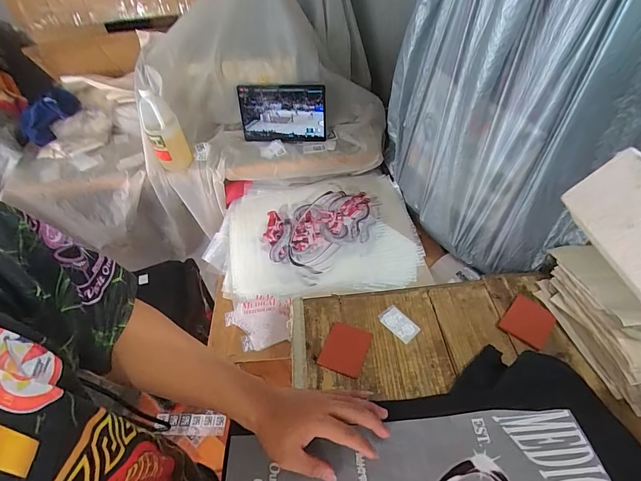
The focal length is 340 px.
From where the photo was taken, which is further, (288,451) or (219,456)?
(219,456)

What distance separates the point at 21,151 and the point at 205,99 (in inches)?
24.67

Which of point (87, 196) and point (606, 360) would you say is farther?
point (87, 196)

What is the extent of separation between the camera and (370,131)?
1.15 meters

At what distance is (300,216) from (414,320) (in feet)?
1.56

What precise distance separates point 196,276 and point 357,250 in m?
0.60

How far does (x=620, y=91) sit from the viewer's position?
0.55 meters

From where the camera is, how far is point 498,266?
787 millimetres

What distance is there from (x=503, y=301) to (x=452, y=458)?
15.12 inches

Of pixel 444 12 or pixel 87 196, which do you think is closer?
pixel 444 12

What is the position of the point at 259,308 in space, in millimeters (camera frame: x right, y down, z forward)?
(-147, 162, 828)

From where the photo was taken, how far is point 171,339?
406 millimetres

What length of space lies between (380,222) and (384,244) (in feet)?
0.25

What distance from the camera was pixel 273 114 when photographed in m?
1.06

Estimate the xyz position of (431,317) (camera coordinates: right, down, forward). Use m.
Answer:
(0.224, 0.155, 0.698)

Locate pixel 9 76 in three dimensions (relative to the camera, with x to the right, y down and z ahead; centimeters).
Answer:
(-112.1, -59.1, 124.5)

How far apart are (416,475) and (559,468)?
0.17 metres

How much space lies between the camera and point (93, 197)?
1059mm

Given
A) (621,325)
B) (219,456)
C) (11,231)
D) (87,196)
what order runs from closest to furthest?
(11,231)
(621,325)
(87,196)
(219,456)

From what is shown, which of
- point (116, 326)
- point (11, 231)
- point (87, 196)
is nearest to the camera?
point (11, 231)

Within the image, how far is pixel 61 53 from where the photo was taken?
1.07 metres

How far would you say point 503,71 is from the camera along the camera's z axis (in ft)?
1.84

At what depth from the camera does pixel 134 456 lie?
1.003ft
